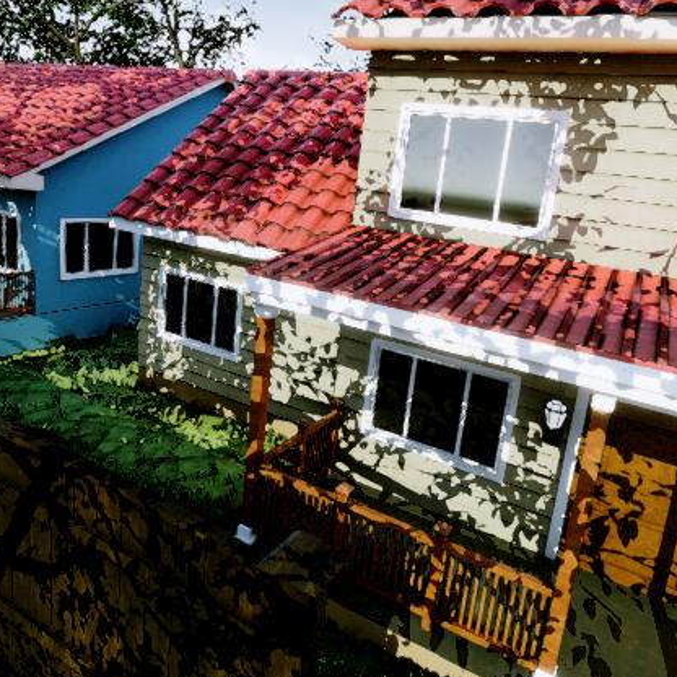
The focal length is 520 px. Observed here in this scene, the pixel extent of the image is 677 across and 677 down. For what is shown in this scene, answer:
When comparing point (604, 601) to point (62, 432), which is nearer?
point (604, 601)

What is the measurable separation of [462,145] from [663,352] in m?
3.40

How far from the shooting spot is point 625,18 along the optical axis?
4.28m

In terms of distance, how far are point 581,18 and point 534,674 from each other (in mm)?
5958

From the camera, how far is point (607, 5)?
8.93 metres

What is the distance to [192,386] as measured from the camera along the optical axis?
10.3 metres

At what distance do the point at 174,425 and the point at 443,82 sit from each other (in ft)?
23.5

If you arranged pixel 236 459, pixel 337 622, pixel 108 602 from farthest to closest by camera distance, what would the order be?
1. pixel 236 459
2. pixel 337 622
3. pixel 108 602

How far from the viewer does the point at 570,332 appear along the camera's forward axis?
13.0 ft

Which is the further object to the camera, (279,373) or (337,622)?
(279,373)

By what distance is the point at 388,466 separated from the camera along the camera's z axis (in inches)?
285

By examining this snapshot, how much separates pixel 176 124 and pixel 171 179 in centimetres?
492

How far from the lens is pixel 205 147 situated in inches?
398

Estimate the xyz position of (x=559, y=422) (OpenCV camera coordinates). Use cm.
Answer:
(243, 91, 562)

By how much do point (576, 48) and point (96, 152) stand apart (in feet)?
35.5

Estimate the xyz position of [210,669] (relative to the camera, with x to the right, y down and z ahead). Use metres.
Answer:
(-0.75, 1.97, 3.48)

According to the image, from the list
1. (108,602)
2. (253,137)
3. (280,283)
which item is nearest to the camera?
(108,602)

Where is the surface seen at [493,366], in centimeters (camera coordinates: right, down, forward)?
(188, 33, 617)

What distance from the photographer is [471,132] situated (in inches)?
227

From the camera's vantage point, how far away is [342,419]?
24.6ft

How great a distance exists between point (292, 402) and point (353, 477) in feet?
6.56

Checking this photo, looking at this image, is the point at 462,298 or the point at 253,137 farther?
the point at 253,137

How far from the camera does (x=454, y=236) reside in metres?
6.08
